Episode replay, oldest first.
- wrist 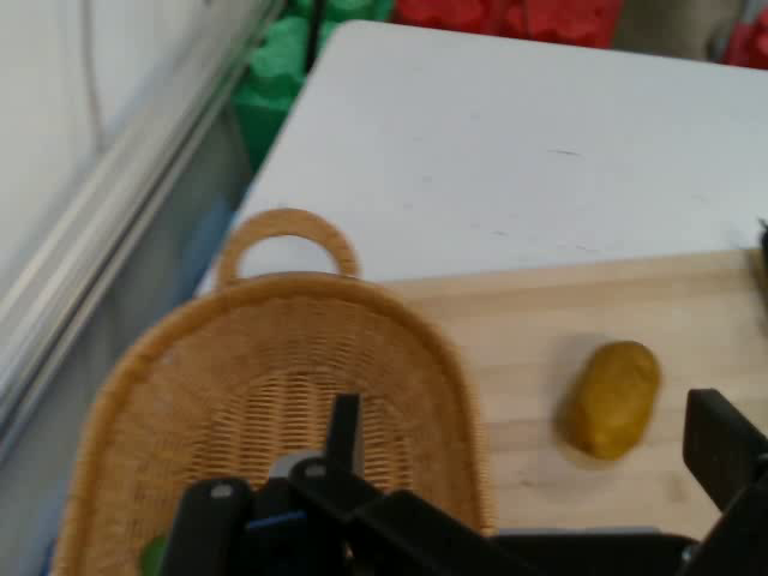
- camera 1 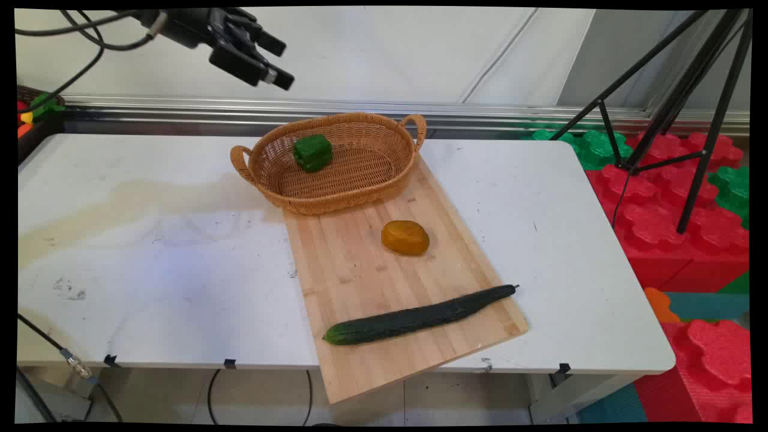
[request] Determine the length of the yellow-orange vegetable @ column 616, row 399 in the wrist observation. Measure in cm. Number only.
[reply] 8.9
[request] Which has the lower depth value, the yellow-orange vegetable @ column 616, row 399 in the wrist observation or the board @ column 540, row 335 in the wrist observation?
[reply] yellow-orange vegetable
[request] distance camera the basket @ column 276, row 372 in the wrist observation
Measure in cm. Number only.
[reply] 57.1
